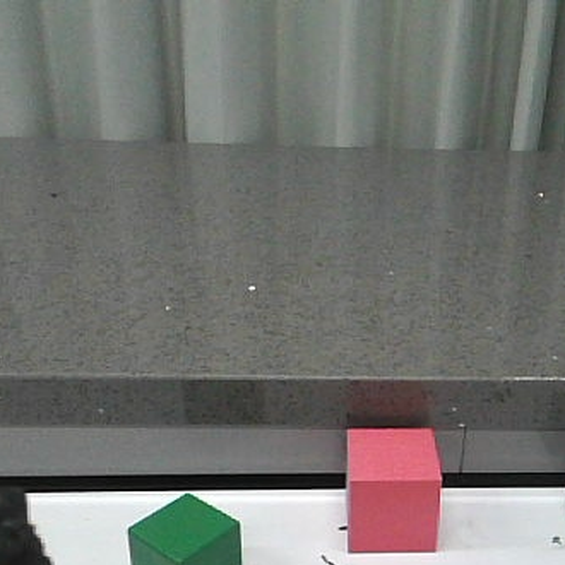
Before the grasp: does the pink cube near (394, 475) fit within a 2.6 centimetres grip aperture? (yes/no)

No

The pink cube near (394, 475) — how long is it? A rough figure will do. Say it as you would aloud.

Eight centimetres

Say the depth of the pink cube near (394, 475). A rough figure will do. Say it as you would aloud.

Fifty-three centimetres

